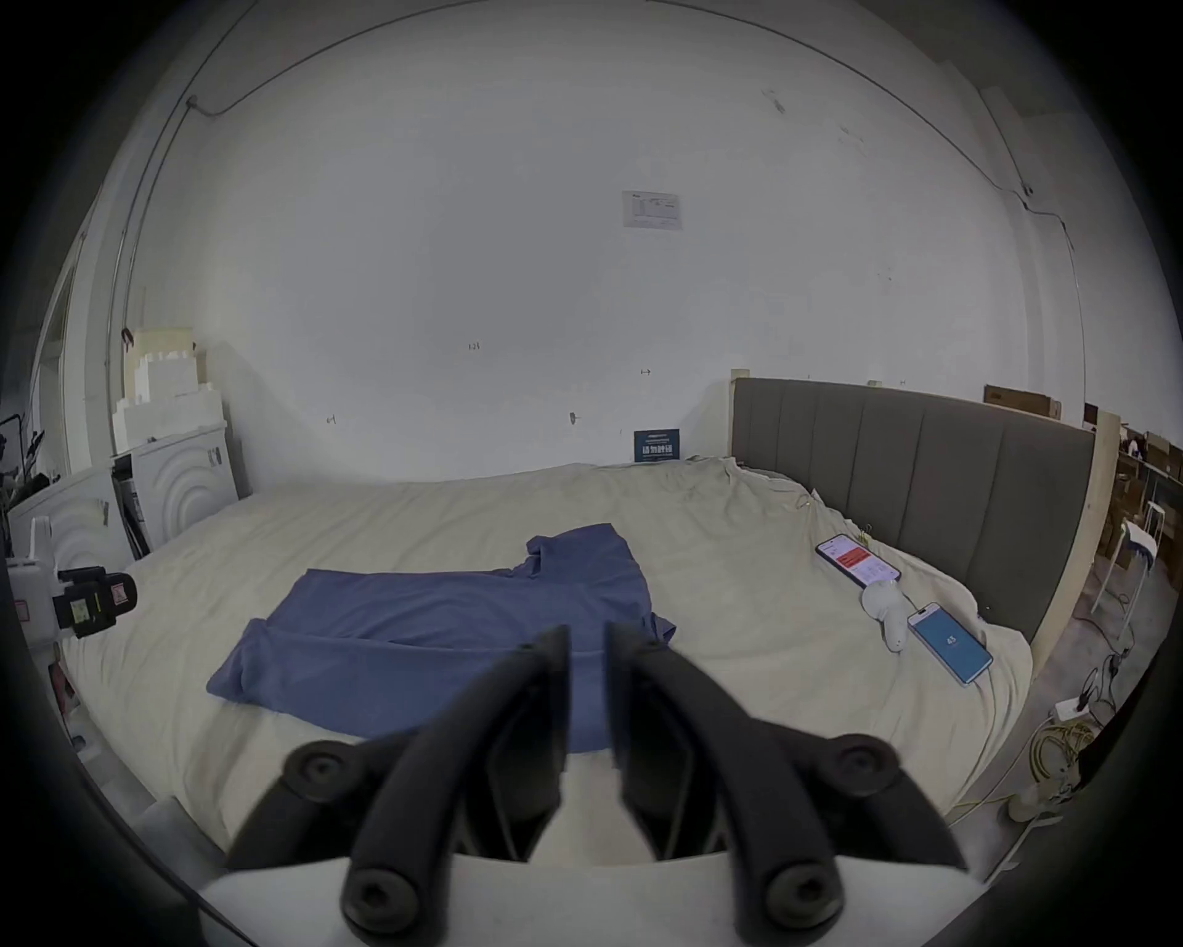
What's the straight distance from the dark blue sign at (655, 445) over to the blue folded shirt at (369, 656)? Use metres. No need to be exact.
Around 1.13 m
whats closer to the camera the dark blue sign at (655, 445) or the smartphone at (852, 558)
The smartphone
